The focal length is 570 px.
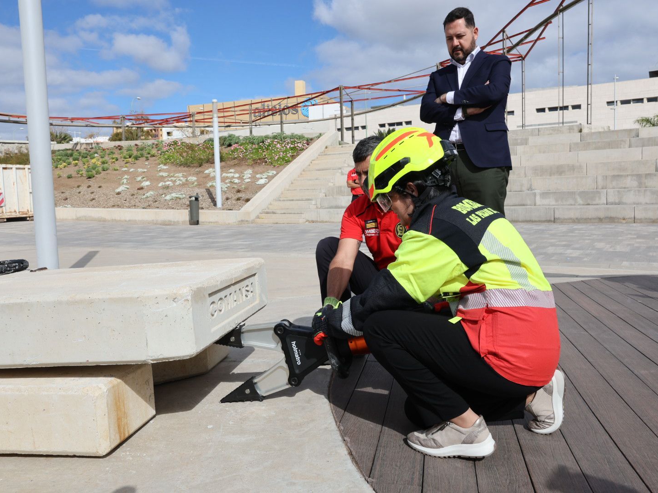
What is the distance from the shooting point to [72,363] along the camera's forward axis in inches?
87.3

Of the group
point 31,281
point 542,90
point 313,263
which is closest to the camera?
point 31,281

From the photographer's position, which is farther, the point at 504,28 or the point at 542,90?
the point at 542,90

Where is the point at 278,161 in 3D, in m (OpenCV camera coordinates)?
(-1.69, -2.81, 18.85)

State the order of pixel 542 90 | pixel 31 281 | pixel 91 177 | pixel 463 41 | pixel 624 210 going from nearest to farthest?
pixel 31 281, pixel 463 41, pixel 624 210, pixel 91 177, pixel 542 90

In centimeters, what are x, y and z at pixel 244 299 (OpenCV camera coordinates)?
(-42, 26, 283)

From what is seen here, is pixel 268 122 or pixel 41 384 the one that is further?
pixel 268 122

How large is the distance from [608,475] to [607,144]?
45.0 feet

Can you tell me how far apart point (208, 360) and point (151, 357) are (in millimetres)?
1109

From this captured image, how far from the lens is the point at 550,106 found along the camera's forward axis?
4328cm

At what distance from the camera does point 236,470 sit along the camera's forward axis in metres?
2.09

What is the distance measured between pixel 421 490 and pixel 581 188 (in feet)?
38.7

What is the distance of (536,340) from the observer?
6.63 ft

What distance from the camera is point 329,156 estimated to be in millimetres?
18378

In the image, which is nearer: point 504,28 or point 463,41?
point 463,41

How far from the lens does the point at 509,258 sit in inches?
77.9

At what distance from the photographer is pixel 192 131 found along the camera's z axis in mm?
26372

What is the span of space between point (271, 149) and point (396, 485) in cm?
1882

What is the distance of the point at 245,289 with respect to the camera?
2.85m

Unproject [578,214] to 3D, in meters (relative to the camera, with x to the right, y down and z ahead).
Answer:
(4.97, -0.63, 11.21)

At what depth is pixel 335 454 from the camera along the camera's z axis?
219 cm

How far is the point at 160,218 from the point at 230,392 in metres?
13.0

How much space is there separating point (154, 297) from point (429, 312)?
106 cm
